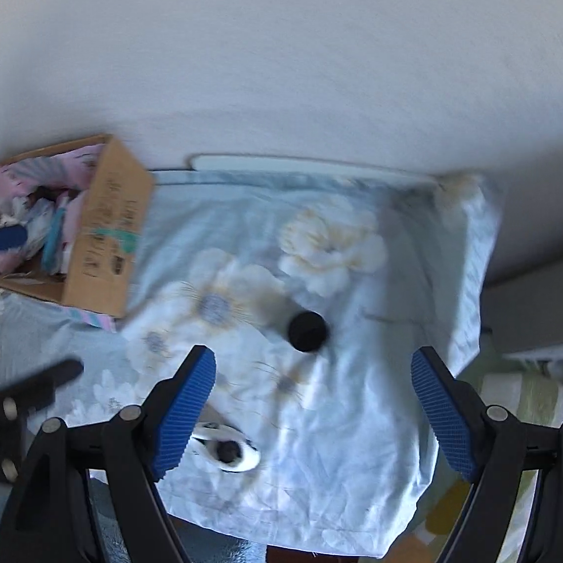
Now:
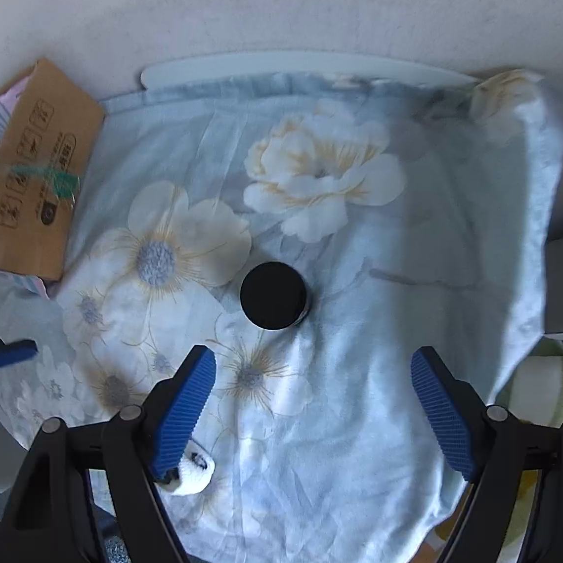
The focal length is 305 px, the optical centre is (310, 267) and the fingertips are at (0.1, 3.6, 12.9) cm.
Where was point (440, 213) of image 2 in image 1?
[410, 275]
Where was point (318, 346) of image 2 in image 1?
[332, 363]
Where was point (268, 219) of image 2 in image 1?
[297, 281]
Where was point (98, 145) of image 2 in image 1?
[152, 210]
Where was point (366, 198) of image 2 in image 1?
[362, 267]
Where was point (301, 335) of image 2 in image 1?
[320, 356]
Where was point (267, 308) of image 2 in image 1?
[306, 339]
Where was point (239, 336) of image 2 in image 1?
[279, 358]
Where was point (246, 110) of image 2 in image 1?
[277, 199]
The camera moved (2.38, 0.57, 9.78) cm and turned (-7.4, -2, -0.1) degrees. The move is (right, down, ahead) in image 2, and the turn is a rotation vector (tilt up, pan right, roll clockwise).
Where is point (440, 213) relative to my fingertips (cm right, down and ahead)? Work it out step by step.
Same point in image 1: (410, 275)
Lens distortion: too large to triangulate
Estimated depth ≈ 16.8 cm
Right of the camera ≈ 7.7 cm
Down from the camera ≈ -3.2 cm
From the fingertips = (right, down, depth) − fingertips = (7.7, -3.2, 16.8) − (0.1, 3.6, 12.9) = (7.6, -6.8, 3.9) cm
Is that point where the fingertips would close? no
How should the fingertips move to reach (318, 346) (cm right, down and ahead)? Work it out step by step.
Same point in image 1: (332, 363)
Lens distortion: too large to triangulate
Estimated depth ≈ 16.7 cm
Right of the camera ≈ 0.4 cm
Down from the camera ≈ 4.5 cm
From the fingertips = (right, down, depth) − fingertips = (0.4, 4.5, 16.7) − (0.1, 3.6, 12.9) = (0.3, 0.9, 3.8) cm
Is that point where the fingertips would close? no
